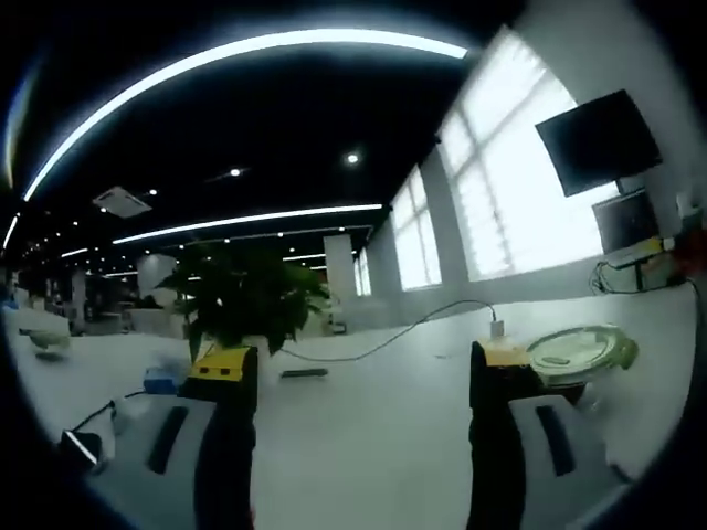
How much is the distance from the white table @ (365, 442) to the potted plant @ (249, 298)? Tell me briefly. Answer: 29.2 centimeters or so.
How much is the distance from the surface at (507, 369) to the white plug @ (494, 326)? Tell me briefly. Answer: 62.0 centimeters or so.
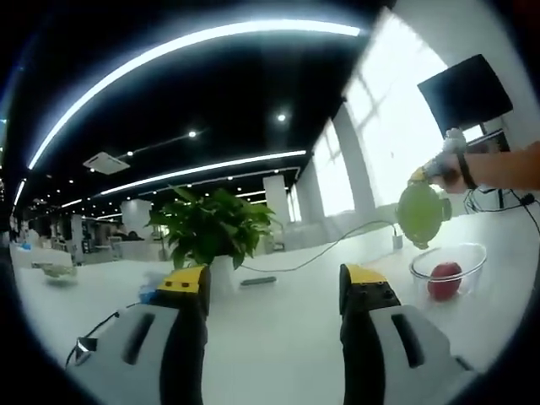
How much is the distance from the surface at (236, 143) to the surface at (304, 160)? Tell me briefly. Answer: 224.4 centimeters or so.
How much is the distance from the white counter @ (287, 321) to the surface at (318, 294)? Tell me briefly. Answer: 13.2 centimeters or so.
